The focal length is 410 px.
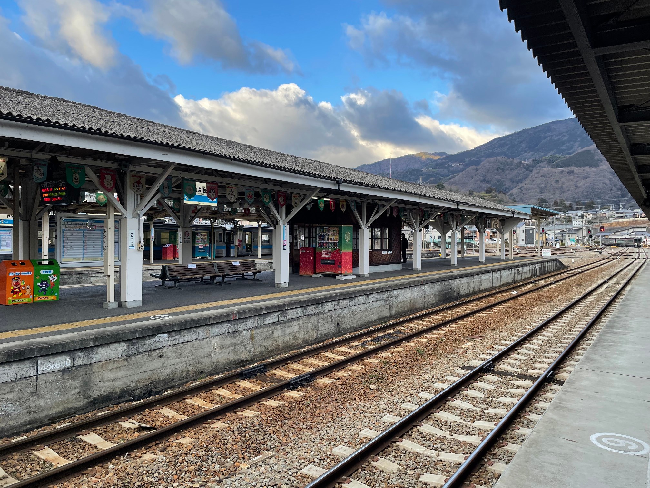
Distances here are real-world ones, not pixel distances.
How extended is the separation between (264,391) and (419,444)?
241cm

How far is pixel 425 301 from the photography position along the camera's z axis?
1415cm

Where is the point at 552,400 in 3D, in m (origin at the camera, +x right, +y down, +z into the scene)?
(2.85, 1.96, 5.18)

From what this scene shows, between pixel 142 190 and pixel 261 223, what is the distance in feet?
68.2

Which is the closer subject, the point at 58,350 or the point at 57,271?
the point at 58,350

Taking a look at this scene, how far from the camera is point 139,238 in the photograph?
851 centimetres

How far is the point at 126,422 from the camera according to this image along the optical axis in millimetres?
5176

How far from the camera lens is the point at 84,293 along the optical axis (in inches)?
420

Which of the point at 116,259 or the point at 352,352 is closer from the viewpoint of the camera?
the point at 352,352

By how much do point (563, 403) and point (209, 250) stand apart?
2506 cm

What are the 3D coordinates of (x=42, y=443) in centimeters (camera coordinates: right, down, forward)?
(-314, 222, 459)

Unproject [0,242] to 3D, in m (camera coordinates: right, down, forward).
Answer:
(-15.38, -0.08, 19.58)

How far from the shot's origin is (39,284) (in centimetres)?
905

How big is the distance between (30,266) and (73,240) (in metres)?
6.12

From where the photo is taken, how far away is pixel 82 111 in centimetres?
809

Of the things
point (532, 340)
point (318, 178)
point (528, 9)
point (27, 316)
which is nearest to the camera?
point (528, 9)

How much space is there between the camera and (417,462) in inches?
162

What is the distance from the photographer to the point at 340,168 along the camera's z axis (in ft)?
56.5

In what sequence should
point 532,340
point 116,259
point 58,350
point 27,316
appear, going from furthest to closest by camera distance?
point 116,259, point 532,340, point 27,316, point 58,350

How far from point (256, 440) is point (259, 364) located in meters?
2.89

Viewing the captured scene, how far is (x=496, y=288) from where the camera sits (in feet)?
66.2

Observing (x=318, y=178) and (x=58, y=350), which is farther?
(x=318, y=178)

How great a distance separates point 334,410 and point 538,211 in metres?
29.7
